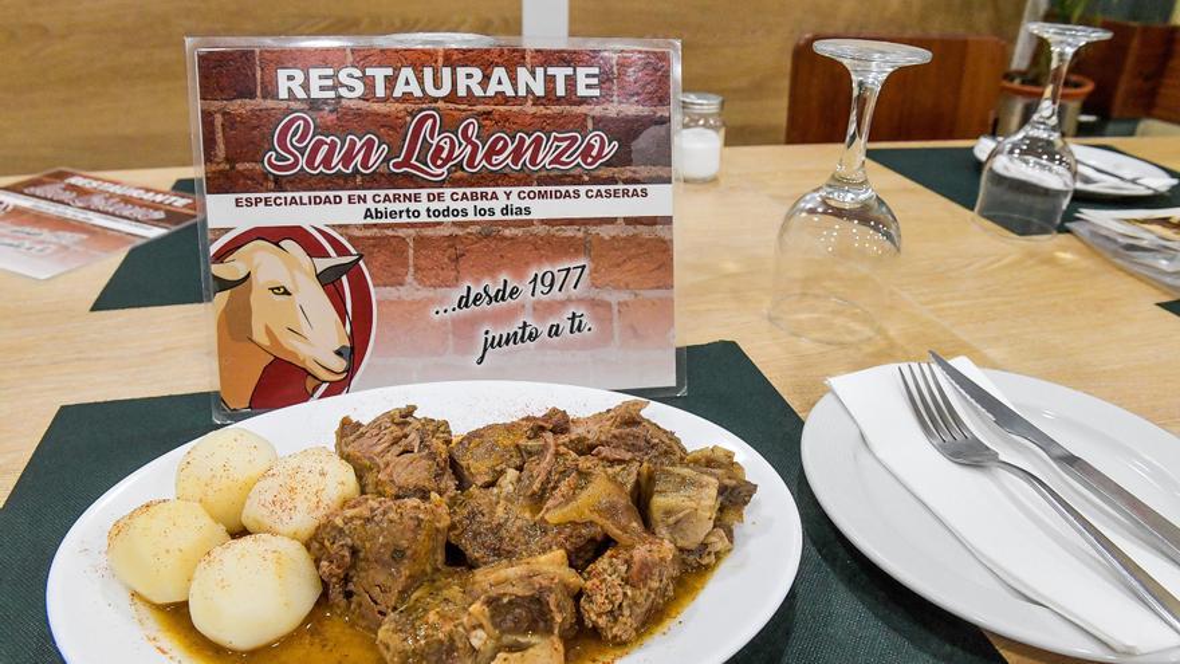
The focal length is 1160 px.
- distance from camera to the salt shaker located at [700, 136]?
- 855 millimeters
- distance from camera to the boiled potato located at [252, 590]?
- 418 millimeters
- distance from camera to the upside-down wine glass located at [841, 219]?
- 631 millimeters
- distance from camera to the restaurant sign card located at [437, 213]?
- 554 millimeters
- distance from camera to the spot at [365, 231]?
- 551 millimeters
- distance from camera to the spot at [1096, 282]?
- 736 millimeters
